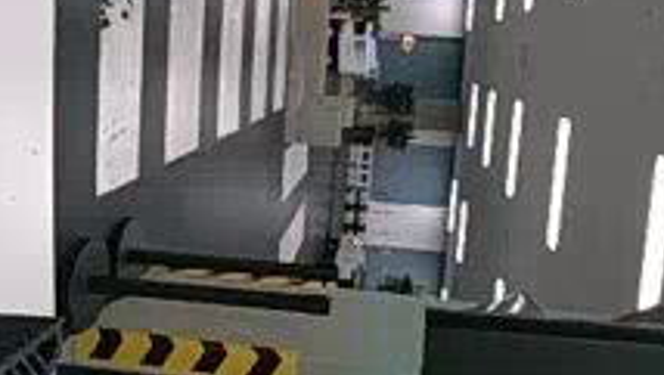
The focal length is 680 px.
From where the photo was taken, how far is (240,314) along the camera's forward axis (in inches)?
104.54

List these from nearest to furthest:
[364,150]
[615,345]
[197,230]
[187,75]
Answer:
[615,345]
[187,75]
[197,230]
[364,150]

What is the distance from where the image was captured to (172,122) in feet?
10.48

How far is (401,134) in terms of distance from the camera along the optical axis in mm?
13334

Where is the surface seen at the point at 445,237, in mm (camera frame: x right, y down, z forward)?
(2285, 982, 13948)

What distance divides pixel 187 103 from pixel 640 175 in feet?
9.59

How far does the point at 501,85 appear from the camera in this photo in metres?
9.73

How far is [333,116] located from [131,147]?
422.1 centimetres

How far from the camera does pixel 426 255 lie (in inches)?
553.16

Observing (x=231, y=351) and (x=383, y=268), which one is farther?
(x=383, y=268)

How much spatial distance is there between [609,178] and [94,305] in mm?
3891

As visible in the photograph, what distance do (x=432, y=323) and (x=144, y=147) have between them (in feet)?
5.63

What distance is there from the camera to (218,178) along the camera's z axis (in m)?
4.24

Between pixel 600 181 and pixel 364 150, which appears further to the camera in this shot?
pixel 364 150

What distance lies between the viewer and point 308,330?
103.05 inches

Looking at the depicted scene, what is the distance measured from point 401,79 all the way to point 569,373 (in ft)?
39.25

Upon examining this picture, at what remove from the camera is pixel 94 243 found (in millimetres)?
2401

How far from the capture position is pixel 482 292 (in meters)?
10.12

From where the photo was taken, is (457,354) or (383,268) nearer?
(457,354)

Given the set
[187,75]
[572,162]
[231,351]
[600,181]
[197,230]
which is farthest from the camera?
[572,162]

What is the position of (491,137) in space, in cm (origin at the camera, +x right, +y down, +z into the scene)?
(240.6, -76.9, 1026.0)

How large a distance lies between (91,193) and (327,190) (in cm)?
938.1

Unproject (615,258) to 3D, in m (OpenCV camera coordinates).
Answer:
(1.954, 0.483, 4.765)
